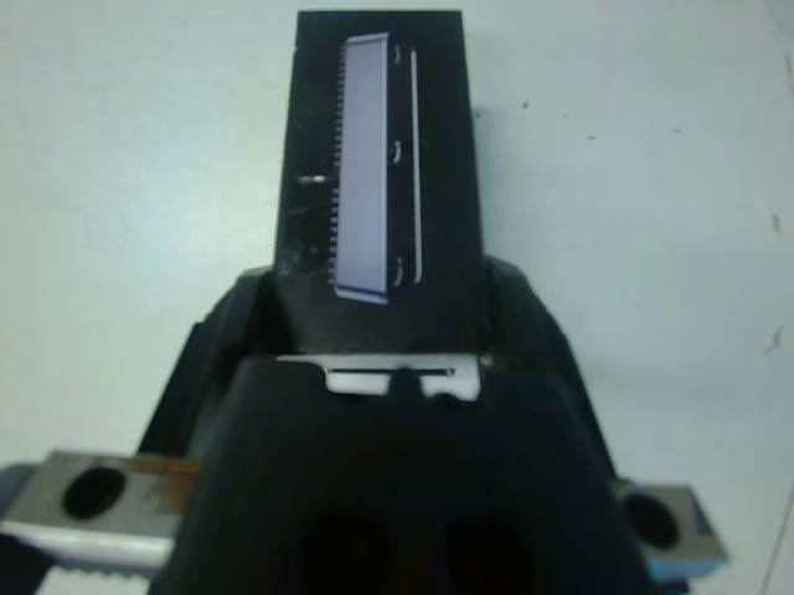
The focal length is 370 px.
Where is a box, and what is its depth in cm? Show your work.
Pixel: (379, 267)
Opposite edges: (282, 182), (475, 182)
Span in the image = 475 - 282 = 193 px
Real span ~ 5.6 cm
Distance = focal length * real span / span in the image = 370 * 5.6 / 193 = 10.7 cm
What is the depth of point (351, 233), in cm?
10.2
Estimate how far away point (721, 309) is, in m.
0.152
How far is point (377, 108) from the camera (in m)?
0.110
